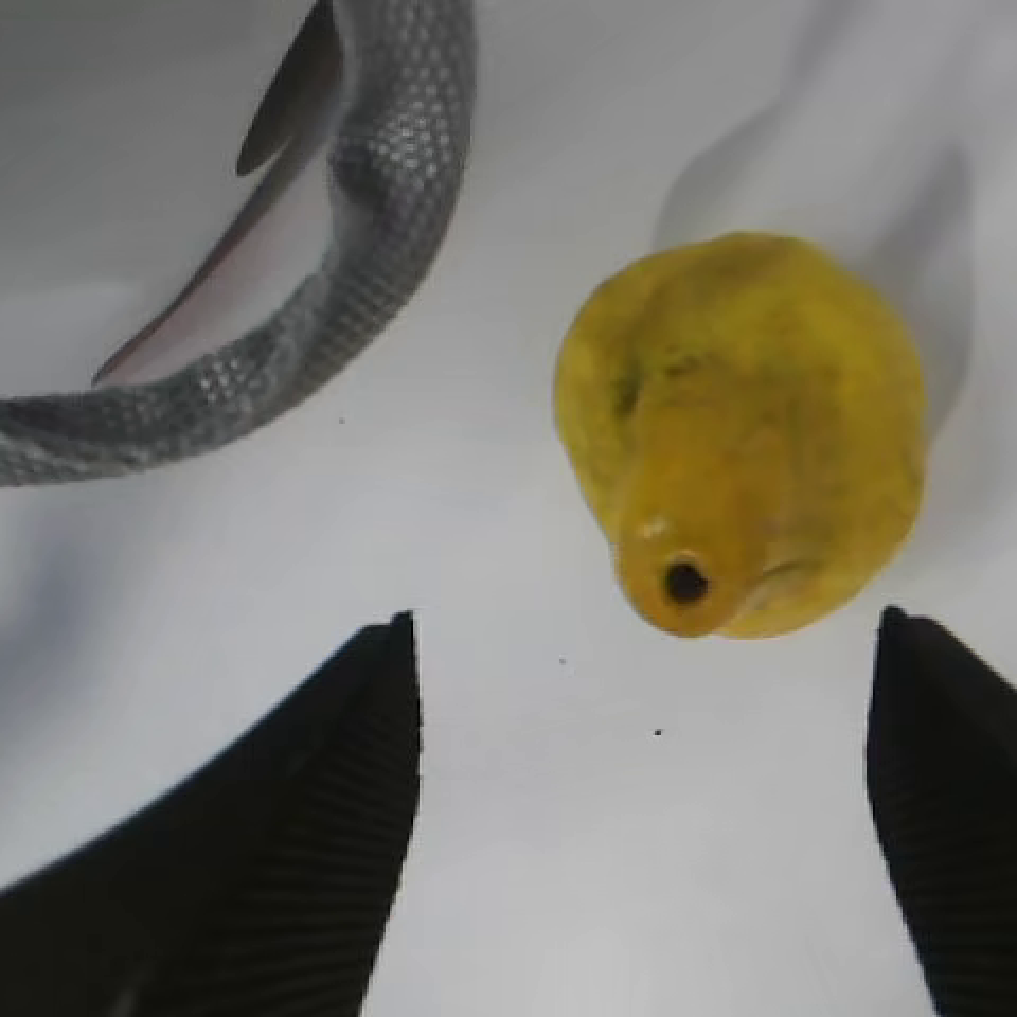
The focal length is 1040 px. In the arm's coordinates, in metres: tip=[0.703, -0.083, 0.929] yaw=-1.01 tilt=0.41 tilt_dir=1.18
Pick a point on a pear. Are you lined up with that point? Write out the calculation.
Pear: pixel (744, 431)
Going straight down, the gripper lands at: (681, 631)
Error right in the picture ≈ 0.007 m
Error up in the picture ≈ 0.028 m
Picture right, in the arm's axes = (cos(yaw), sin(yaw)) = (cos(-1.01), sin(-1.01)) = (0.532, -0.847)
Picture up, in the arm's axes = (-sin(yaw), cos(yaw)) = (0.847, 0.532)
Move = error right * picture right + error up * picture up = 0.007 * (0.532, -0.847) + 0.028 * (0.847, 0.532) = (0.027, 0.009) m
Target = tip + move = (0.703, -0.083) + (0.027, 0.009) = (0.730, -0.074) m
Length of the move = sqrt(0.027^2 + 0.009^2) = 0.028 m
Lined up (within 0.02 m)? 0.028 >= 0.02, so no
